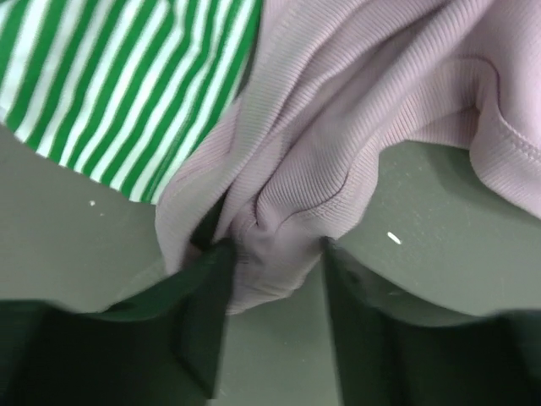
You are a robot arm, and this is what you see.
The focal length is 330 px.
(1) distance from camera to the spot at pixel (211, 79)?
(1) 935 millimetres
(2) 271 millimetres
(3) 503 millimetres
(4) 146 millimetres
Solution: 4
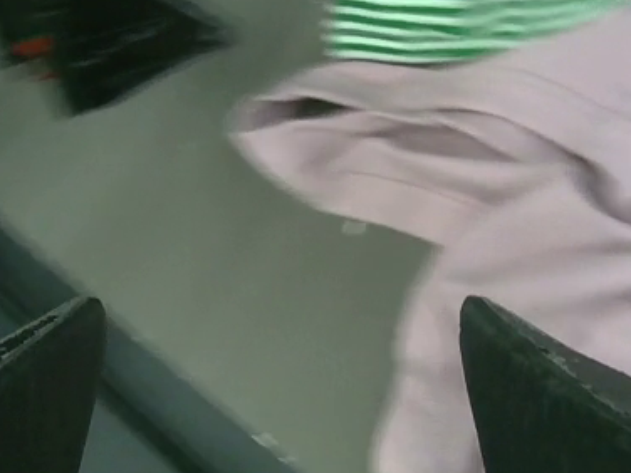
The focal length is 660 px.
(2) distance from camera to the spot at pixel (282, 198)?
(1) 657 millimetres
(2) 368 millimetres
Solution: 2
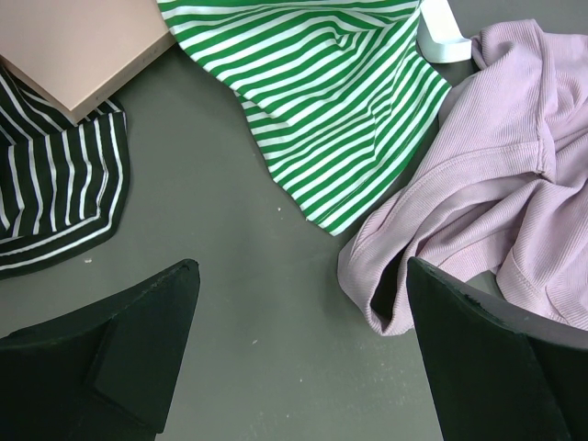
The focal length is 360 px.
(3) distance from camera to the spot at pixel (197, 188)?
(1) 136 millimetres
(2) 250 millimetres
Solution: 2
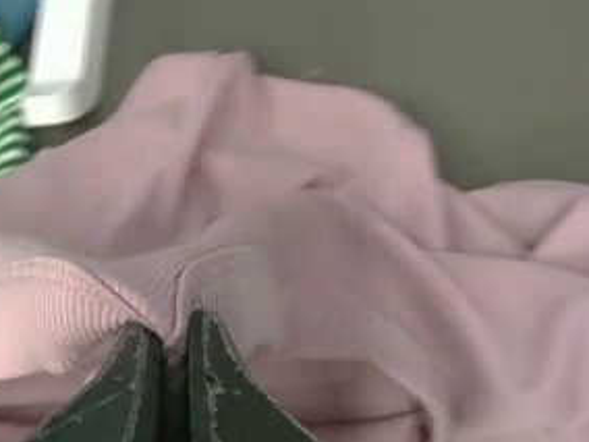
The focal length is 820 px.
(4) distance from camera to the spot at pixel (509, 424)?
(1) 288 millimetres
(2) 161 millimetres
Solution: 1
